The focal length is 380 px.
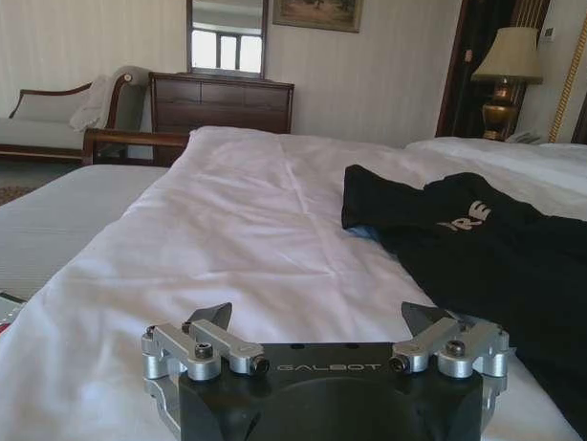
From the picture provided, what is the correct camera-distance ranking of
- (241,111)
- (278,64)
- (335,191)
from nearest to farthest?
(335,191), (241,111), (278,64)

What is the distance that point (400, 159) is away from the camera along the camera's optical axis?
4.150 ft

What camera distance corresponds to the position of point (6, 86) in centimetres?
329.9

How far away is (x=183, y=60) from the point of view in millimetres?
3404

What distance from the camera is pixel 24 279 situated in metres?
0.69

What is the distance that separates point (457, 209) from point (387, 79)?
330.8 centimetres

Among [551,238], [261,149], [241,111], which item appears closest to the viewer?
[551,238]

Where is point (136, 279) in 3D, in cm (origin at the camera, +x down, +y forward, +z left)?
(6.1, 38.5, 16.1)

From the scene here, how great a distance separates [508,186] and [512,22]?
97.72 inches

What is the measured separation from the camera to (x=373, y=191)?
0.69m

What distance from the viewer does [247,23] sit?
10.971 ft

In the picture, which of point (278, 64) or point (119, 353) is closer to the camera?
point (119, 353)

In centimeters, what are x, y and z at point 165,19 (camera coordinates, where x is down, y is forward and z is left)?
(-174.6, 328.2, 110.9)

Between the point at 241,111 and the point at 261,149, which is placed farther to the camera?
the point at 241,111

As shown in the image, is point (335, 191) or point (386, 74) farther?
point (386, 74)

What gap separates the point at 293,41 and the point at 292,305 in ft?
11.66

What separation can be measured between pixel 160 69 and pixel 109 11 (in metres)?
0.59

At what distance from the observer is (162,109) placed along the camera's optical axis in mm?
3068

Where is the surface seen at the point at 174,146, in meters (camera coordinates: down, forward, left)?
(-0.334, 1.721, 0.541)

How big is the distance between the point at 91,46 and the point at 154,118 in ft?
3.08

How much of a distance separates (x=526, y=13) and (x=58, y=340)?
336.6 centimetres

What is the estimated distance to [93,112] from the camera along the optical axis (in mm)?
2950

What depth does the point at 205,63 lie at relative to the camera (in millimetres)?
3410
